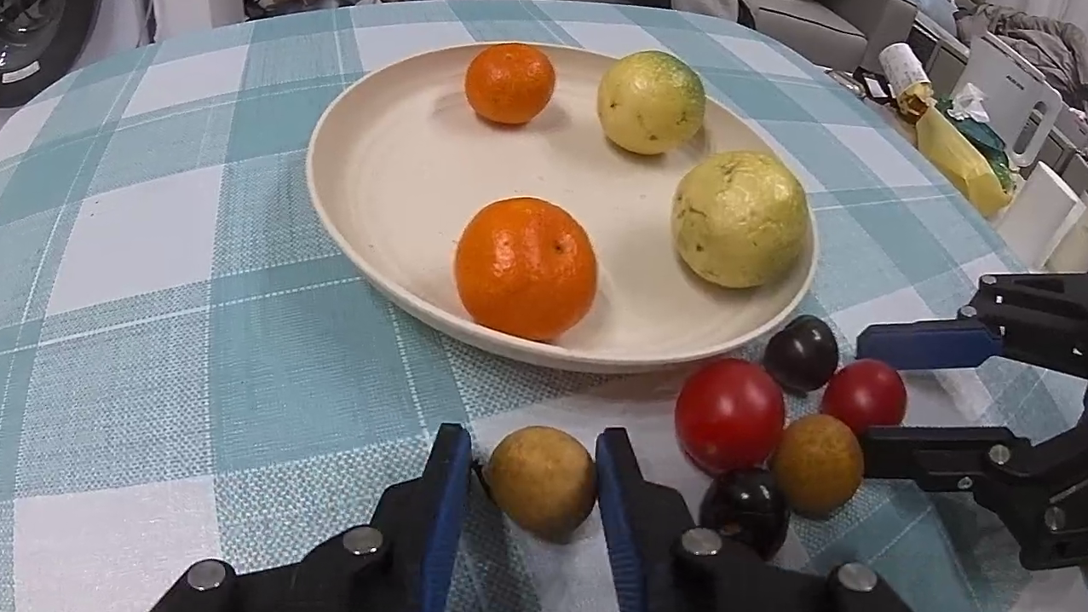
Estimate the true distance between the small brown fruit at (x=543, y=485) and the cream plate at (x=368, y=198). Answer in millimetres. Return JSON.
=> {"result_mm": 126}
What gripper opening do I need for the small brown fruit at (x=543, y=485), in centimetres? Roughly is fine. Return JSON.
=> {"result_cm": 3}
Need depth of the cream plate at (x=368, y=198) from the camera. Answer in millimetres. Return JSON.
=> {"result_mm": 184}
